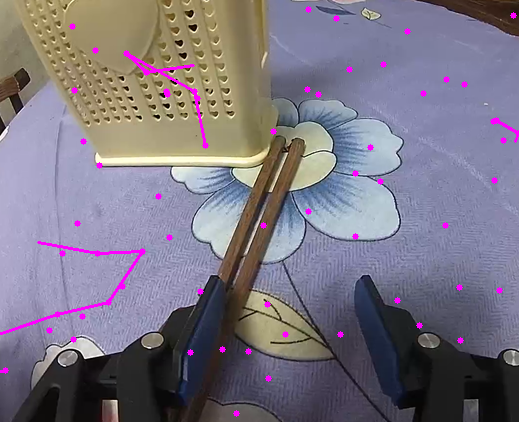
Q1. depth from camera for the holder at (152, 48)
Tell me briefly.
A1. The holder at (152, 48) is at a depth of 12 centimeters.

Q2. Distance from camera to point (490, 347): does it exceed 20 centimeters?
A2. nope

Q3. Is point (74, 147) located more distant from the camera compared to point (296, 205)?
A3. yep

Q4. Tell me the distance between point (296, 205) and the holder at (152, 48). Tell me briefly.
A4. The estimated distance from the holder at (152, 48) to point (296, 205) is 11 centimeters.

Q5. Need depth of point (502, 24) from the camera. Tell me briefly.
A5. Looking through the camera, point (502, 24) is about 38 centimeters away.

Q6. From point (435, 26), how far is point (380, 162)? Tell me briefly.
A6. distance from point (435, 26) to point (380, 162) is roughly 31 centimeters

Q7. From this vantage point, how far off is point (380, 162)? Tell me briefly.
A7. Point (380, 162) lies at roughly 17 centimeters from the camera.

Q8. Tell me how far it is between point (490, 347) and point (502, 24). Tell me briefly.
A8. In the real scene, point (490, 347) and point (502, 24) are separated by 67 centimeters, point to point.

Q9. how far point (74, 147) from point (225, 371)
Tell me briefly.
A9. The direct distance between point (74, 147) and point (225, 371) works out to 22 centimeters.

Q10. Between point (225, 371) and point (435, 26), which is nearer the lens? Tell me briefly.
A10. Looking at point (435, 26) and point (225, 371), the camera sits closer to point (225, 371).

